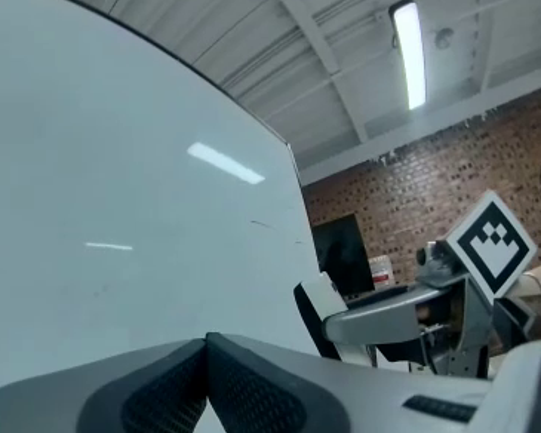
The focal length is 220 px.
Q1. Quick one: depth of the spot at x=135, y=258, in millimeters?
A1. 215 mm.

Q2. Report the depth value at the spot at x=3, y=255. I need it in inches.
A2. 3.8 in.

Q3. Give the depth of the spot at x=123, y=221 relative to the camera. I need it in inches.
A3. 8.5 in.

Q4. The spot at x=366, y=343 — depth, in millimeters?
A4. 170 mm.

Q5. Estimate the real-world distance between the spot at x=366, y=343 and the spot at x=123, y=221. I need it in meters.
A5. 0.269 m.

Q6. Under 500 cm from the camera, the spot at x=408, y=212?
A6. Yep.

